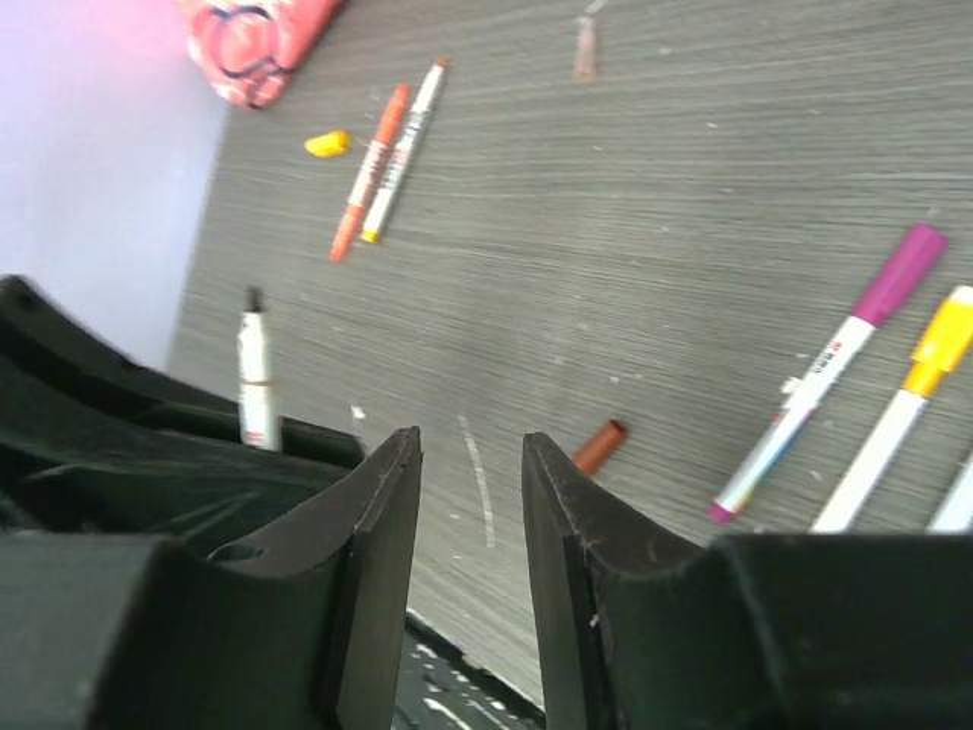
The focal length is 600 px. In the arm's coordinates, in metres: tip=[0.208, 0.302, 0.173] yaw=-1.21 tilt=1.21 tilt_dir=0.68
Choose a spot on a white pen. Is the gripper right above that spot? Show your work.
White pen: at (259, 409)
Spot straight below the gripper: (698, 469)
Error right in the picture ≈ -0.067 m
Error up in the picture ≈ 0.012 m
Picture right, in the arm's axes = (cos(yaw), sin(yaw)) = (cos(-1.21), sin(-1.21)) = (0.353, -0.936)
Picture up, in the arm's axes = (-sin(yaw), cos(yaw)) = (0.936, 0.353)
Move = error right × picture right + error up × picture up = -0.067 × (0.353, -0.936) + 0.012 × (0.936, 0.353) = (-0.012, 0.067) m
Goal = tip + move = (0.208, 0.302) + (-0.012, 0.067) = (0.196, 0.369) m
Distance to move = √((-0.012)² + 0.067²) = 0.068 m
Lined up (within 0.02 m)? 0.068 ≥ 0.02, so no
